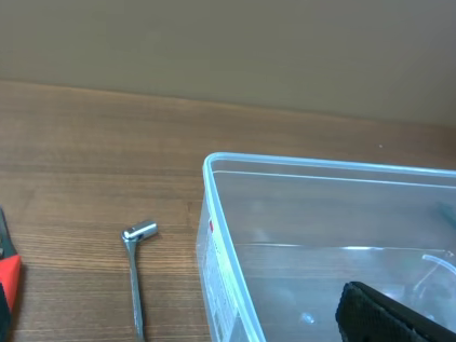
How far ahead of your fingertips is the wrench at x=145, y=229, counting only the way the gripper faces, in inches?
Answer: Around 7.9in to go.
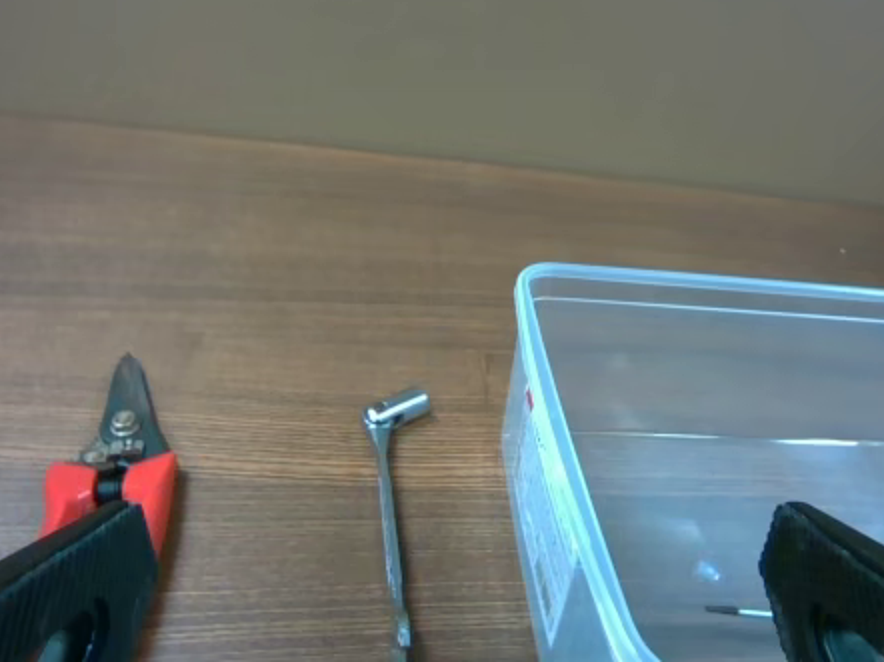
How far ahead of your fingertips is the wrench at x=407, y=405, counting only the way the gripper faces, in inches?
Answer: Around 7.9in to go.
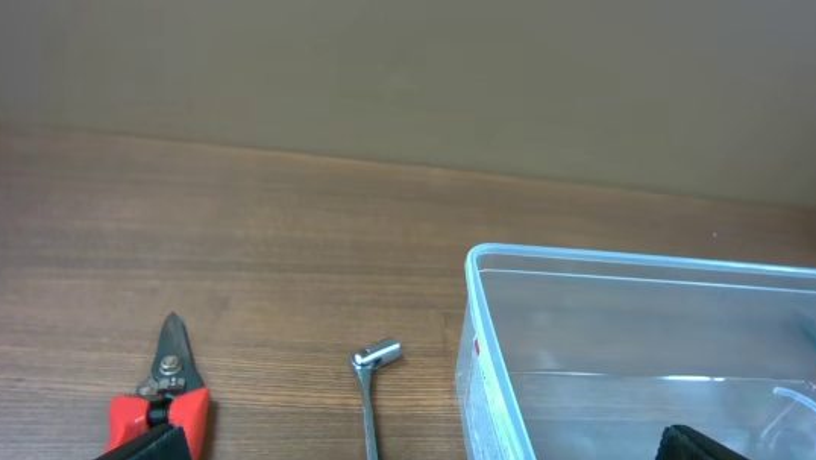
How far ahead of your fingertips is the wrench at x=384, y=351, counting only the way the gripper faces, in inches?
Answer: Around 7.9in to go.
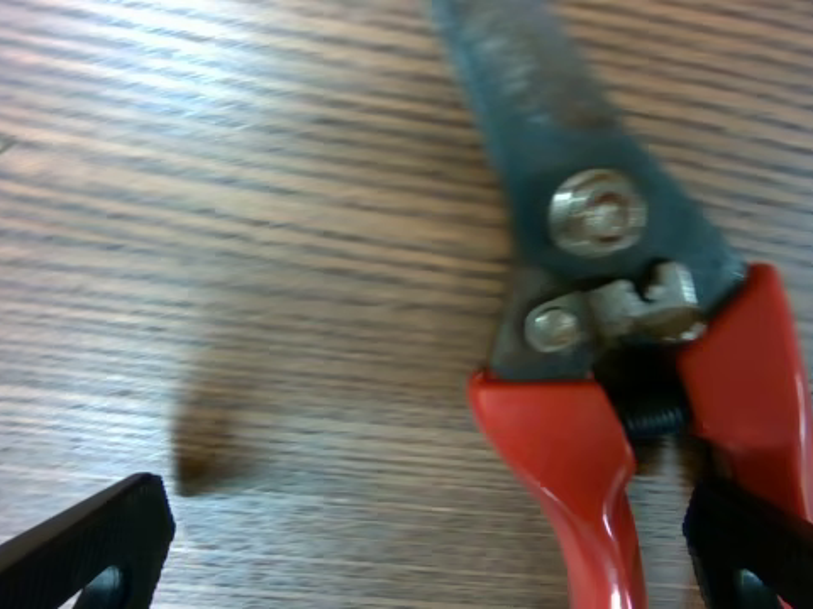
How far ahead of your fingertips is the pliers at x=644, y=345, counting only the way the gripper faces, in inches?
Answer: Around 0.3in to go.
